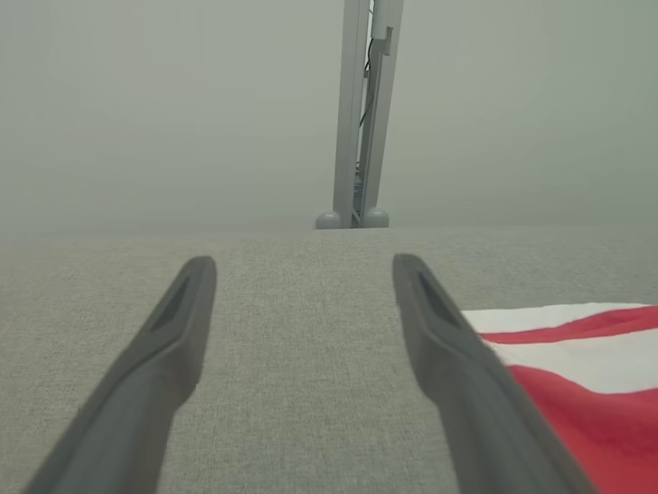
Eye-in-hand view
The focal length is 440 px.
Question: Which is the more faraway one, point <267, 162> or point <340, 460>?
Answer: point <267, 162>

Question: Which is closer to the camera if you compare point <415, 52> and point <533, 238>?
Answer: point <533, 238>

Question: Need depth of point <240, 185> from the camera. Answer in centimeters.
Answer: 65.5 centimetres

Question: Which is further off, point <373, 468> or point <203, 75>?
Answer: point <203, 75>

